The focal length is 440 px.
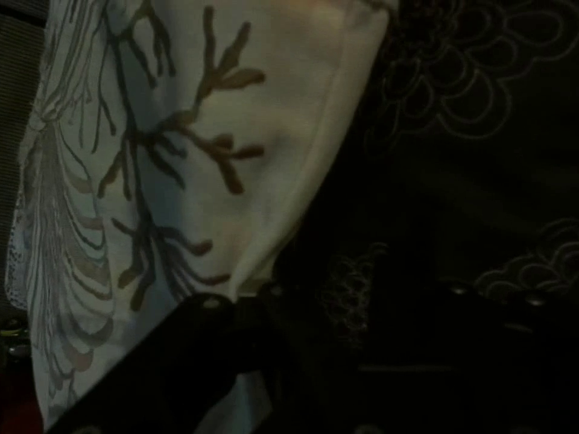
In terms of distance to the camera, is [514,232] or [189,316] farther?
[514,232]

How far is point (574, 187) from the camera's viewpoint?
13.4 centimetres

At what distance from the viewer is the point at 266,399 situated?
0.122 m

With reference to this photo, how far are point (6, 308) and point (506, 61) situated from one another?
28.99 inches

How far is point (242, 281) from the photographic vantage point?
133 millimetres

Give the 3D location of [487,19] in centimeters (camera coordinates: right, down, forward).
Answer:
(6.0, -6.0, 13.8)

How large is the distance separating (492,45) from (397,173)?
4.7cm

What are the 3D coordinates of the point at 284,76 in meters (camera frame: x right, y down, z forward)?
(-0.002, -0.039, 0.123)

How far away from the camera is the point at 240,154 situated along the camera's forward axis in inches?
5.07

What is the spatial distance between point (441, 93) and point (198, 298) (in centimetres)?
9.7

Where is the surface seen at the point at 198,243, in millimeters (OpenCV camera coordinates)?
(-29, 8, 138)

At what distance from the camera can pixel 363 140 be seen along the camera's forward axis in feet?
0.517

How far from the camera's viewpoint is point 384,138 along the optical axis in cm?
15.2

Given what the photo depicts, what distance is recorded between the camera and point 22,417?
62.0 centimetres

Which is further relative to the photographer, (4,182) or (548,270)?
(4,182)

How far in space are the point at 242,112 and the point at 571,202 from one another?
0.100 metres

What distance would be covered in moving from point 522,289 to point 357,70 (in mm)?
83

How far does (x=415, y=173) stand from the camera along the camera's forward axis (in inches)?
5.81

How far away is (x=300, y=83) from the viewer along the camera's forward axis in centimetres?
12.3

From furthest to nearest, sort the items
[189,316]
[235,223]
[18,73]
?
1. [18,73]
2. [235,223]
3. [189,316]

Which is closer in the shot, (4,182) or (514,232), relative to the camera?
(514,232)

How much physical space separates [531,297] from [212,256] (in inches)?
3.57

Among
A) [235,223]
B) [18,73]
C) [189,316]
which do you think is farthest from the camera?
[18,73]
